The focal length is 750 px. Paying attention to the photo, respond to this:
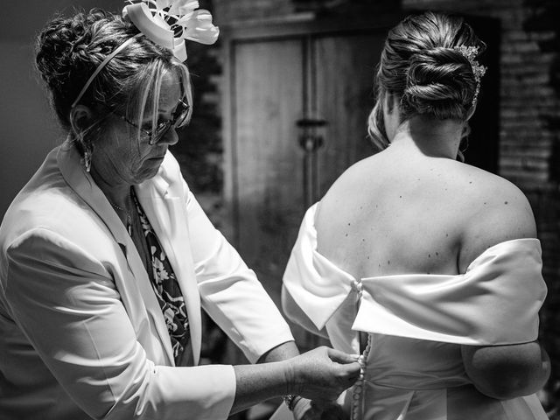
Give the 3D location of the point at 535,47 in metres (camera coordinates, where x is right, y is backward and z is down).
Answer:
(1.28, -3.77, -0.81)

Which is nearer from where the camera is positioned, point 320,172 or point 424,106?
point 424,106

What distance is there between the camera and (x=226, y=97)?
4723 mm

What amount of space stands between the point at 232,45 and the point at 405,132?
2.82 meters

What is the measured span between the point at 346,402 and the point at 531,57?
258 cm

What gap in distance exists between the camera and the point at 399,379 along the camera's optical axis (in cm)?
163

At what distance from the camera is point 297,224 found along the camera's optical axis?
4.25 m

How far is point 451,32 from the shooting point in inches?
63.4

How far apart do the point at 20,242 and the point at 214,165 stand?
3878 millimetres

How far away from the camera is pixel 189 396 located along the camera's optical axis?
5.09 feet

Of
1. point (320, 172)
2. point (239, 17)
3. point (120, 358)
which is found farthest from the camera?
point (239, 17)

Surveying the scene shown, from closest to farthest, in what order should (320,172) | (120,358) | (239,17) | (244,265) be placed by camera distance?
(120,358), (244,265), (320,172), (239,17)

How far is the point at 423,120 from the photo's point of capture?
164 cm

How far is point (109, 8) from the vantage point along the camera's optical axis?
2338 millimetres

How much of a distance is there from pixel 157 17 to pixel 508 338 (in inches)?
39.1

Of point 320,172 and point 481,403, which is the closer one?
point 481,403

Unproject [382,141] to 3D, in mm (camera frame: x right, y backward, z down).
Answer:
(253, -1854, -169)

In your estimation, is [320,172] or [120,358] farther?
[320,172]

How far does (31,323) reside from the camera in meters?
1.49

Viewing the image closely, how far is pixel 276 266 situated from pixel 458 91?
2.87 metres

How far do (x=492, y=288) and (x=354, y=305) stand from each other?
346mm

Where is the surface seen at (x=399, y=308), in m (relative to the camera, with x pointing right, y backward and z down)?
(0.25, -1.58, 0.21)

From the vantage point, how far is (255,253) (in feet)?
14.6
